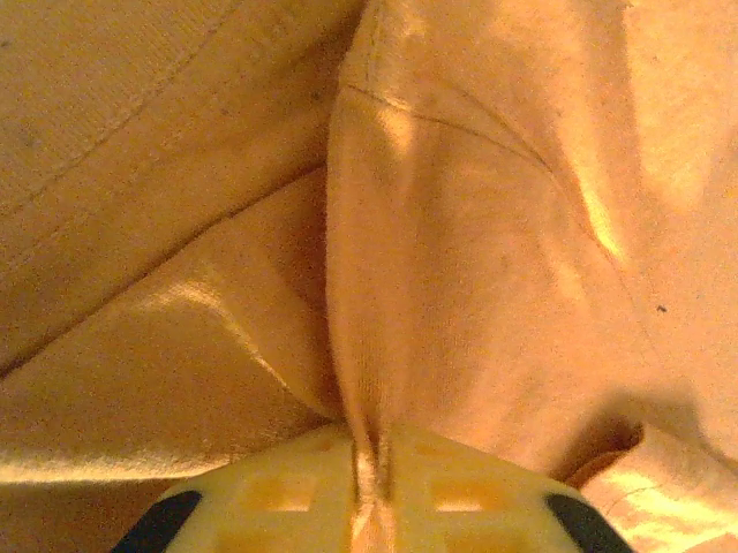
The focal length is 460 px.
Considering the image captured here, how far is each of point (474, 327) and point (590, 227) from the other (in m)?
0.039

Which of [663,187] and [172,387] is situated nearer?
[172,387]

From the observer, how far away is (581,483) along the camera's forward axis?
0.126 m

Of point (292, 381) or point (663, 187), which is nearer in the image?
point (292, 381)

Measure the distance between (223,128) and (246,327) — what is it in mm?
34

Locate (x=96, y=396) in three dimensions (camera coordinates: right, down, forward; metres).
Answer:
(-0.045, 0.020, 0.075)

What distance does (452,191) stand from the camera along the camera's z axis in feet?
0.306

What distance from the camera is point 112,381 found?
0.247ft

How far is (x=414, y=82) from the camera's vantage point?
8.4 cm

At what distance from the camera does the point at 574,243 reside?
10.8 centimetres

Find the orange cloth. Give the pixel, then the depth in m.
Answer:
[371, 461], 0.082 m

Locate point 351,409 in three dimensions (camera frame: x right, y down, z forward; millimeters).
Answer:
(-3, 24, 85)

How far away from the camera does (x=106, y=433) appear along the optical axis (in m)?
0.076

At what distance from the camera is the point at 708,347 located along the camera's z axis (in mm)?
144

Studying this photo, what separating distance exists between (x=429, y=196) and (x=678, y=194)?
7.4 cm

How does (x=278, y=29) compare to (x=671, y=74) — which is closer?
(x=278, y=29)

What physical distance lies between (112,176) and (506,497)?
76 mm

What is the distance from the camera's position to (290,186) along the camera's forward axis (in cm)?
8.1
